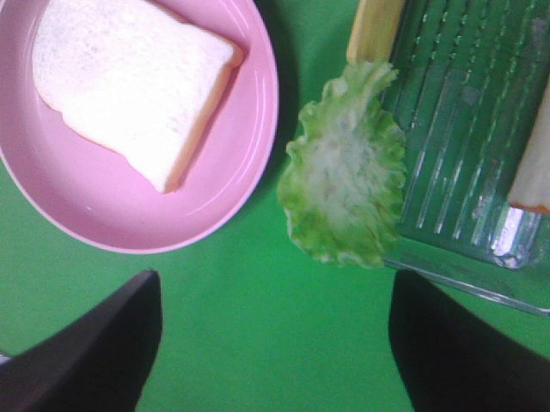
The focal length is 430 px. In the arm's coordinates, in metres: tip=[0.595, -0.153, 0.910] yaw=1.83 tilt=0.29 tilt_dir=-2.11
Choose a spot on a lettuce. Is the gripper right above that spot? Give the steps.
Lettuce: at (342, 179)
Spot straight below the gripper: (306, 232)
Gap right in the image ~ 0.015 m
Gap up in the image ~ 0.020 m
Image right, in the arm's axes = (cos(yaw), sin(yaw)) = (cos(1.83), sin(1.83)) = (-0.256, 0.967)
Image up, in the arm's axes = (-sin(yaw), cos(yaw)) = (-0.967, -0.256)
Move = gap right * image right + gap up * image up = 0.015 * (-0.256, 0.967) + 0.020 * (-0.967, -0.256) = (-0.023, 0.009) m
Goal = tip + move = (0.595, -0.153) + (-0.023, 0.009) = (0.572, -0.144) m
Length of the move = sqrt((-0.023)**2 + 0.009**2) = 0.025 m
Lined up (within 0.02 m)? 0.025 >= 0.02, so no
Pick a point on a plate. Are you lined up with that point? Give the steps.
Plate: at (79, 184)
Spot straight below the gripper: (306, 232)
Gap right in the image ~ -0.173 m
Gap up in the image ~ 0.003 m
Image right, in the arm's axes = (cos(yaw), sin(yaw)) = (cos(1.83), sin(1.83)) = (-0.256, 0.967)
Image up, in the arm's axes = (-sin(yaw), cos(yaw)) = (-0.967, -0.256)
Move = gap right * image right + gap up * image up = -0.173 * (-0.256, 0.967) + 0.003 * (-0.967, -0.256) = (0.041, -0.168) m
Goal = tip + move = (0.595, -0.153) + (0.041, -0.168) = (0.636, -0.321) m
Length of the move = sqrt(0.041**2 + (-0.168)**2) = 0.173 m
Lined up (within 0.02 m)? 0.173 >= 0.02, so no
